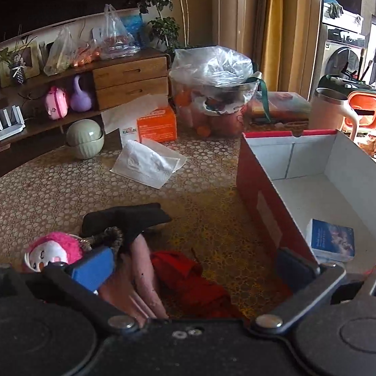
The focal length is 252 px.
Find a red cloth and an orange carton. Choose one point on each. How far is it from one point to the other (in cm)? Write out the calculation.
Red cloth: at (191, 274), depth ≈ 27.0 cm
Orange carton: at (156, 124), depth ≈ 53.0 cm
Offset in the image plane ≈ 25.0 cm
Depth offset = 53.0 − 27.0 = 26.0 cm
Straight-line distance = √(offset in the image plane² + depth offset²) = √(25.0² + 26.0²) = 36.1 cm
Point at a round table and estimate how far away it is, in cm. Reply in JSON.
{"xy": [32, 180], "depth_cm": 47.3}
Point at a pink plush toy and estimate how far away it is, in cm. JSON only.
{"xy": [53, 253], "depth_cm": 25.0}
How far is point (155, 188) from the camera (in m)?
0.449
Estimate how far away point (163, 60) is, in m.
1.472
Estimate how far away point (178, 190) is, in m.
0.444
